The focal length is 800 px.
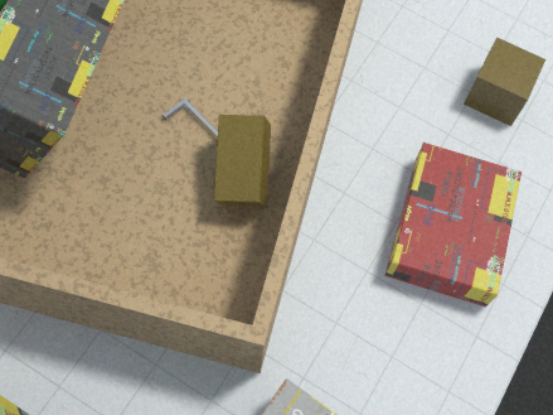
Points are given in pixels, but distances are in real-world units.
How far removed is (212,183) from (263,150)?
0.051 meters

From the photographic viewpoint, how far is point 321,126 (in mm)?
494

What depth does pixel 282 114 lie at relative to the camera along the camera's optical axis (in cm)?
57.9

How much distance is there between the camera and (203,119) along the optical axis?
56.9 centimetres

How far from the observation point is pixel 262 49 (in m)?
0.600

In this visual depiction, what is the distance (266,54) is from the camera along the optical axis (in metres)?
0.598

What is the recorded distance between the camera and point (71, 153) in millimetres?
559

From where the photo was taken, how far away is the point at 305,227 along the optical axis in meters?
0.549

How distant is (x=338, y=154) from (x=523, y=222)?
0.139 m

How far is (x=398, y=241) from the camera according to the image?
0.517m

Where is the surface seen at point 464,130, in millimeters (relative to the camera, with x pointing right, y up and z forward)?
(139, 57, 584)

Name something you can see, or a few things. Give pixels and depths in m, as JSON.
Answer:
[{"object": "block", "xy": [242, 160], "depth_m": 0.520}]

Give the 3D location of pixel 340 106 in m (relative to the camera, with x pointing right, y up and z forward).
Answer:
(0.048, 0.074, 0.587)
